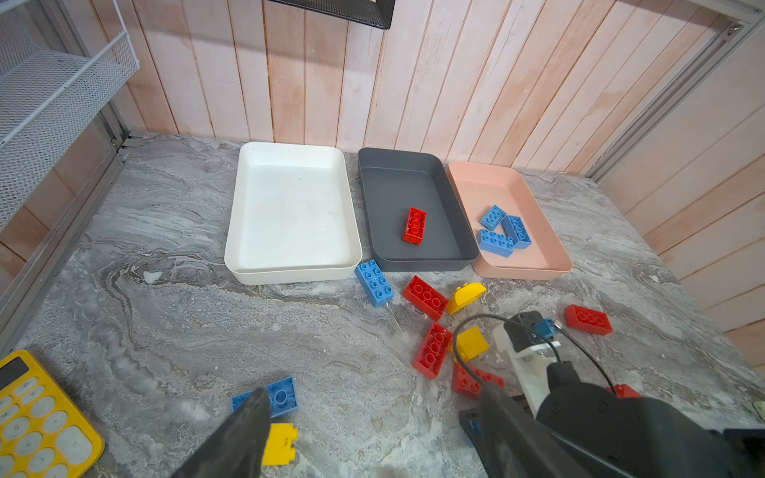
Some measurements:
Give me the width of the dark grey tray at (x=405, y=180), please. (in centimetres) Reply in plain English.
The width across the dark grey tray at (x=405, y=180) works out to 18.5 centimetres.

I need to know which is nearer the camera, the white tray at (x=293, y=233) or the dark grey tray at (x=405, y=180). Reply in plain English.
The nearer to the camera, of the white tray at (x=293, y=233) and the dark grey tray at (x=405, y=180), is the white tray.

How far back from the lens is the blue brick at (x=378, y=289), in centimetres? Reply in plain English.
Measured from the camera, the blue brick at (x=378, y=289) is 39.4 centimetres away.

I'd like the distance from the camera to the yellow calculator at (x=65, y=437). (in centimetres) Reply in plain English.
Measured from the camera, the yellow calculator at (x=65, y=437) is 24.7 centimetres away.

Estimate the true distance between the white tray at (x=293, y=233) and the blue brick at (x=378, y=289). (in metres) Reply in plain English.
The real-world distance between the white tray at (x=293, y=233) and the blue brick at (x=378, y=289) is approximately 0.169 metres.

